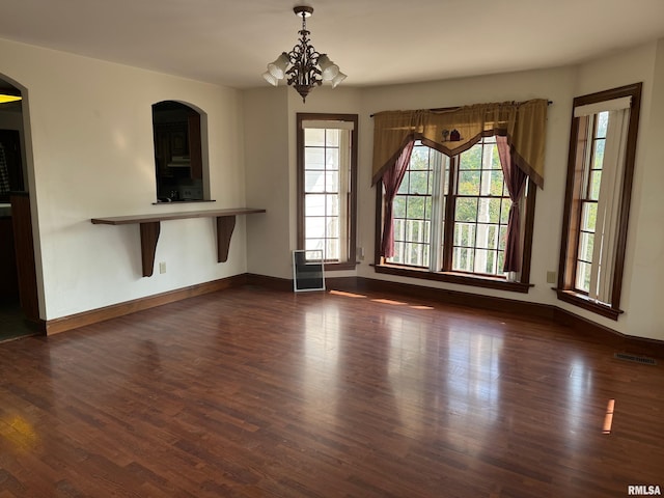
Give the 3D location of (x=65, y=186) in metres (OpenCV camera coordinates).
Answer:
(-2.53, -0.60, 4.27)

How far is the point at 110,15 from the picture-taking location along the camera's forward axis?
10.4ft

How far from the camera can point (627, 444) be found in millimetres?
2545

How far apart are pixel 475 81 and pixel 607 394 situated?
11.6 ft

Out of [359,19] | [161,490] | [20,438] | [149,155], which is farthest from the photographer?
[149,155]

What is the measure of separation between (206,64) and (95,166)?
153 cm

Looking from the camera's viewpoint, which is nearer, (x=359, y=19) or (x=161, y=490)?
(x=161, y=490)

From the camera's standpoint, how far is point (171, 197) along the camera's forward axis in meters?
6.32

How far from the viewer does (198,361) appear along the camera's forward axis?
3.68m

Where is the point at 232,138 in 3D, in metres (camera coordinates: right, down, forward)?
(-1.32, -1.48, 6.00)

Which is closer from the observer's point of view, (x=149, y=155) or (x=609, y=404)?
(x=609, y=404)

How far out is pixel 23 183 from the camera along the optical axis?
7.38m

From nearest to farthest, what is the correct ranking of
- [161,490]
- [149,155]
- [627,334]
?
[161,490]
[627,334]
[149,155]

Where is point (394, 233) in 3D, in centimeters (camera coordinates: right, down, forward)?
(83, -20, 592)

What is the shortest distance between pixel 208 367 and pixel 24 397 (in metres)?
1.22

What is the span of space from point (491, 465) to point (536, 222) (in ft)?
10.7

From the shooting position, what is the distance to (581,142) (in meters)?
4.52

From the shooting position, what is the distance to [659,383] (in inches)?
132

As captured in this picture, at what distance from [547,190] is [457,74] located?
1.61 metres

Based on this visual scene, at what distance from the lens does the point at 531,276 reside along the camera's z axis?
5.02 m

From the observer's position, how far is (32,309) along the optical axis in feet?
14.3

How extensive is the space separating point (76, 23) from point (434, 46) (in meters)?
2.85

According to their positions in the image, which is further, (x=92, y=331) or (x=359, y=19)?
(x=92, y=331)
